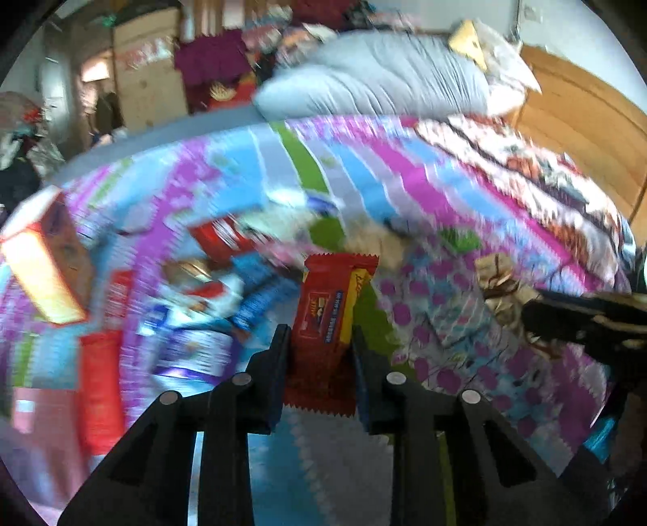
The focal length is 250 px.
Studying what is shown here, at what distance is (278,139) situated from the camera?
1.717 ft

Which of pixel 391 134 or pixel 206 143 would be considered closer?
pixel 206 143

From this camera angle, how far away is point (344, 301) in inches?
4.79

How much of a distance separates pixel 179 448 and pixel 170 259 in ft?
0.768

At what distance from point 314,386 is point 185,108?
1.567 metres

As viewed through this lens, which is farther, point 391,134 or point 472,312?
point 391,134

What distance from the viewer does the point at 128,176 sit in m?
0.410

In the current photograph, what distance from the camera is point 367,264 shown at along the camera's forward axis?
0.132m

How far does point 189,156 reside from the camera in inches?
17.99

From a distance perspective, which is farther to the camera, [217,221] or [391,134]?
[391,134]

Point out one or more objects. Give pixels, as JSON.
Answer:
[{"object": "wooden headboard", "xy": [582, 117]}]

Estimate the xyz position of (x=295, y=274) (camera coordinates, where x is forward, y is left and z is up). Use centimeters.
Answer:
(22.0, 2.4, -0.4)

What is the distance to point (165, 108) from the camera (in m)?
0.985

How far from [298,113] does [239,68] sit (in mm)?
816

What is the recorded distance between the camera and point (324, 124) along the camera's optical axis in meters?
0.602

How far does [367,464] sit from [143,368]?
7.21 inches

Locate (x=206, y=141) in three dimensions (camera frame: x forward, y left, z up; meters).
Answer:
(0.521, 0.297, 0.326)

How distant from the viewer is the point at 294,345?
0.114 m
